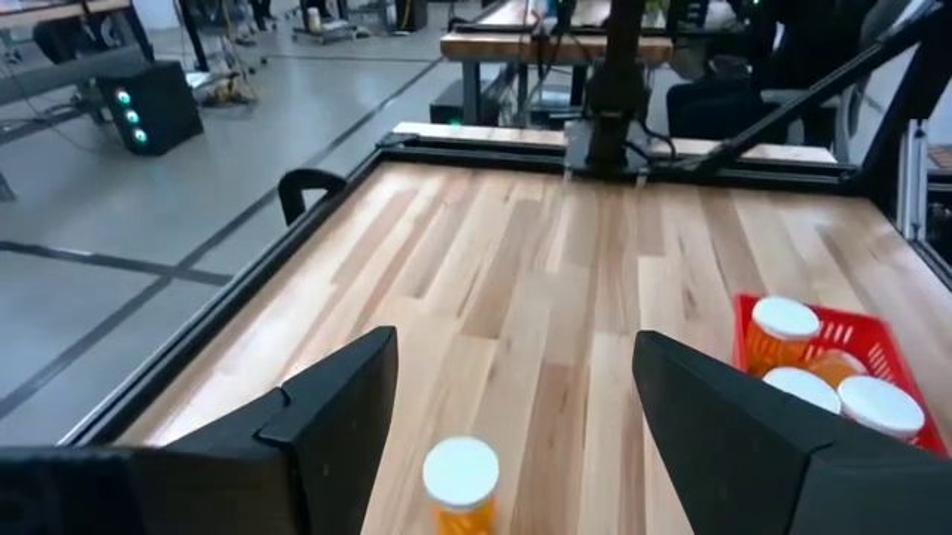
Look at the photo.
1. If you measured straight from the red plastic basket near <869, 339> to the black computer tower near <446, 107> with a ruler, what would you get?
194.0 centimeters
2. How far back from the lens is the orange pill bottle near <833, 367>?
35.4 centimeters
